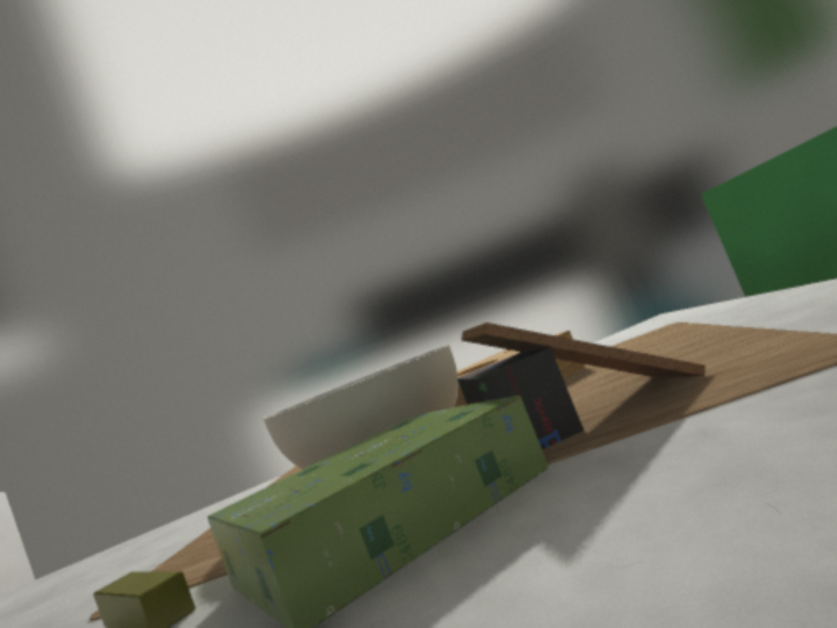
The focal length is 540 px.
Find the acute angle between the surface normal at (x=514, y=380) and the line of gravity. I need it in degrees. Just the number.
90
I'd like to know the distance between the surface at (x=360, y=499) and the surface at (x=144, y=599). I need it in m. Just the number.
0.117
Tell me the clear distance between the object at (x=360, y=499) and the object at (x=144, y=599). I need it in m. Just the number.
0.017
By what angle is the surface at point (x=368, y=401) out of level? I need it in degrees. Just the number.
84
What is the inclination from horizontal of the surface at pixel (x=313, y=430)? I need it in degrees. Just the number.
80
